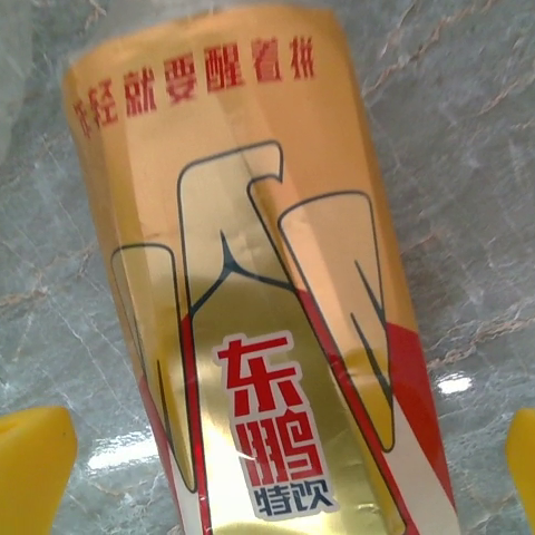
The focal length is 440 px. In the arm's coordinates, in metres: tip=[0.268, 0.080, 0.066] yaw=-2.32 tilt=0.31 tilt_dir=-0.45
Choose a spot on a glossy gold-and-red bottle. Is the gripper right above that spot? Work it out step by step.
Glossy gold-and-red bottle: pixel (263, 290)
Where the gripper would land: (290, 427)
Error right in the picture ≈ -0.003 m
Error up in the picture ≈ 0.033 m
Picture right, in the arm's axes = (cos(yaw), sin(yaw)) = (cos(-2.32), sin(-2.32)) = (-0.681, -0.732)
Picture up, in the arm's axes = (-sin(yaw), cos(yaw)) = (0.732, -0.681)
Move = error right · picture right + error up · picture up = -0.003 · (-0.681, -0.732) + 0.033 · (0.732, -0.681) = (0.026, -0.020) m
New position = tip + move = (0.268, 0.080) + (0.026, -0.020) = (0.294, 0.060) m
Distance to move = √(0.026² + (-0.020)²) = 0.033 m
Lined up (within 0.02 m)? 0.033 ≥ 0.02, so no
